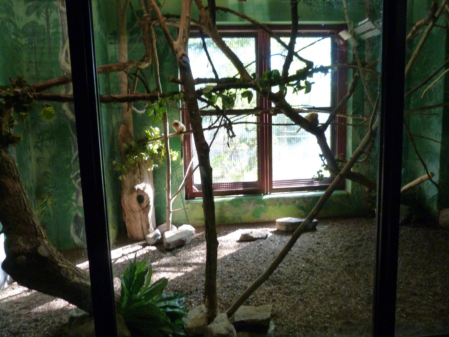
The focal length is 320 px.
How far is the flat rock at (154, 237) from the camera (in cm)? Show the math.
Edge pixels: (146, 242), (161, 233)
True size ≈ 21.5 cm
Apparent size = √((161 - 146)² + (242 - 233)²) = 17 px
Distance from the camera = focal length · true size / apparent size = 320 · 21.5 / 17 = 404.7 cm
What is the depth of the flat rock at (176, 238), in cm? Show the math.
Edge pixels: (163, 238), (193, 235)
True size ≈ 37.2 cm
Apparent size = √((193 - 163)² + (238 - 235)²) = 30 px
Distance from the camera = focal length · true size / apparent size = 320 · 37.2 / 30 = 396.8 cm
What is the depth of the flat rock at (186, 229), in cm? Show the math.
Edge pixels: (178, 227), (195, 233)
True size ≈ 23.3 cm
Apparent size = √((195 - 178)² + (233 - 227)²) = 18 px
Distance from the camera = focal length · true size / apparent size = 320 · 23.3 / 18 = 414.2 cm
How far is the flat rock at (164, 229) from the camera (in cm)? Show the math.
Edge pixels: (159, 231), (175, 225)
True size ≈ 21.8 cm
Apparent size = √((175 - 159)² + (231 - 225)²) = 17 px
Distance from the camera = focal length · true size / apparent size = 320 · 21.8 / 17 = 410.4 cm
